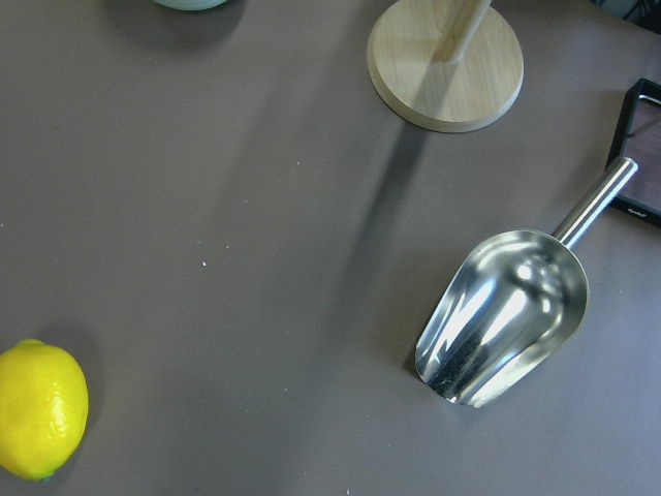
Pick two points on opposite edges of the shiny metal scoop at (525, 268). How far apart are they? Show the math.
Actual size ~ 9.2 cm
Opposite edges: (497, 235), (578, 329)
Apparent size = sqrt((578 - 497)**2 + (329 - 235)**2) = 124 px
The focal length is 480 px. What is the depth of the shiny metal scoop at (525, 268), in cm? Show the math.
Depth = focal length * actual size / apparent size = 480 * 9.2 / 124 = 35.6 cm
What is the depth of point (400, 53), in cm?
44.2
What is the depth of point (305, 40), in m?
0.45
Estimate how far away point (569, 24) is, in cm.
47.9
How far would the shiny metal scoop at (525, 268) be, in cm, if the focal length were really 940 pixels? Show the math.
Depth = focal length * actual size / apparent size = 940 * 9.2 / 124 = 69.7 cm
